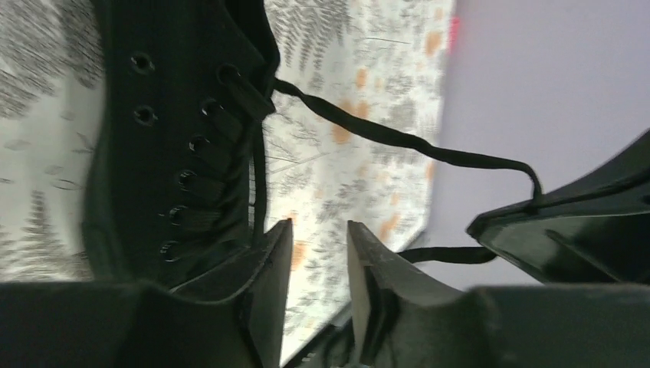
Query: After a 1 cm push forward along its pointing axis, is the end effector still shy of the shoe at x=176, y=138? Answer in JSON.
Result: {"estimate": true}
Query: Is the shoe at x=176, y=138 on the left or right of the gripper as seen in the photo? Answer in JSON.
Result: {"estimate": "left"}
